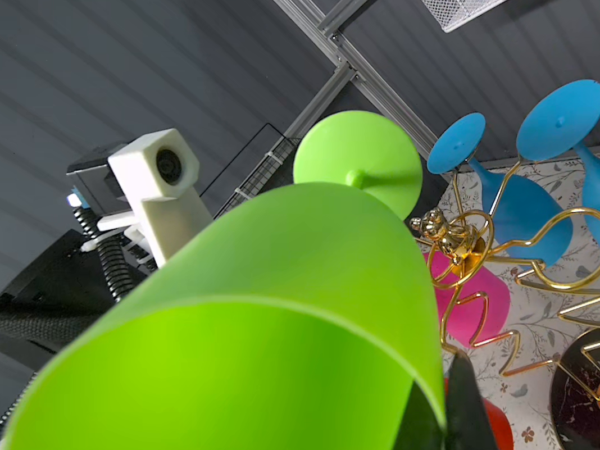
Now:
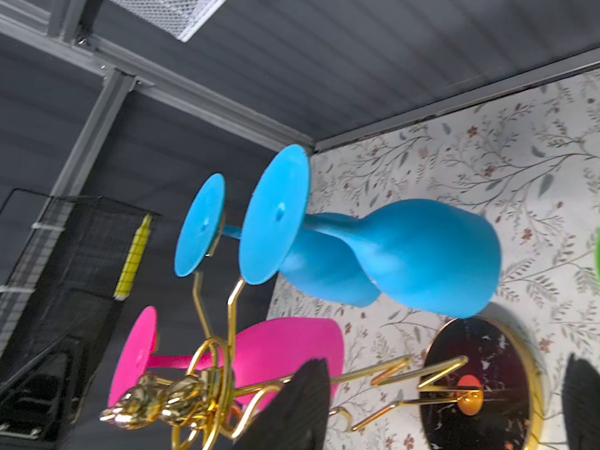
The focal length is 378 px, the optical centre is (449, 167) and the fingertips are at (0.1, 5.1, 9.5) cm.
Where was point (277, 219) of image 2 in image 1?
[557, 127]
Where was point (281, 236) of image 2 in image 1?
[565, 133]
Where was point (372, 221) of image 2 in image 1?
out of view
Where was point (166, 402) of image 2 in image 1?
[447, 231]
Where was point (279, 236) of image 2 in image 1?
[558, 138]
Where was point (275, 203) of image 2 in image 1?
[555, 116]
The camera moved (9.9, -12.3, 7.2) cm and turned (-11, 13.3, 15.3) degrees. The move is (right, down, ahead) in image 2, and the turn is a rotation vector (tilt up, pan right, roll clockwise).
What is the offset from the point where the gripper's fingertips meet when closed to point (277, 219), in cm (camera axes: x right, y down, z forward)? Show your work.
In image 1: (557, 127)
Lens distortion: small
With the camera's turn undone = (557, 127) rotated by (11, -13.3, -15.3) degrees = (446, 38)
Disparity in y = 38 - 219 = -181 px
Pixels from centre = 38 - 167 = -129 px
Depth = (focal length * move down - pixels from centre * move ahead) / disparity = (378 * (-12.3) - (-129) * 7.2) / (-181) = (-4649.4 - (-928.8)) / (-181) = -3720.6 / (-181) = 20.6 cm
Right of the camera: about -9.4 cm
Down from the camera: about 2.6 cm
Offset = (right, down, depth) - fingertips = (-9.4, 2.6, 20.6) - (0.1, 5.1, 9.5) = (-9.5, -2.5, 11.1) cm
Would the fingertips close on that exact spot? no
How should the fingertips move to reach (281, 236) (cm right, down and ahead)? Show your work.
In image 1: (565, 133)
Lens distortion: small
With the camera's turn undone = (565, 133) rotated by (11, -13.3, -15.3) degrees = (455, 43)
Disparity in y = 43 - 236 = -193 px
Pixels from centre = 43 - 167 = -124 px
Depth = (focal length * move down - pixels from centre * move ahead) / disparity = (378 * (-12.3) - (-124) * 7.2) / (-193) = (-4649.4 - (-892.8)) / (-193) = -3756.6 / (-193) = 19.5 cm
Right of the camera: about -8.7 cm
Down from the camera: about 3.3 cm
Offset = (right, down, depth) - fingertips = (-8.7, 3.3, 19.5) - (0.1, 5.1, 9.5) = (-8.8, -1.8, 10.0) cm
Would the fingertips close on that exact spot? no
